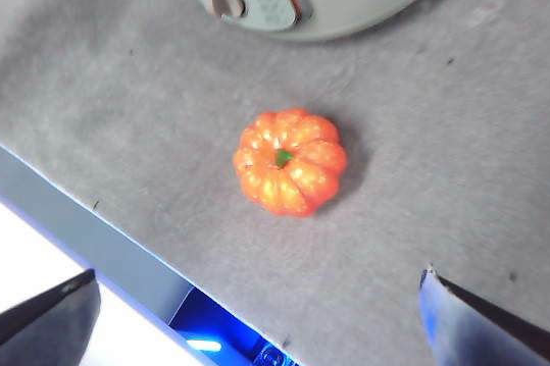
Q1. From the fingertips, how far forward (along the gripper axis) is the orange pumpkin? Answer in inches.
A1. 7.8

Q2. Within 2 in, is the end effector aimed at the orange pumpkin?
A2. Yep.

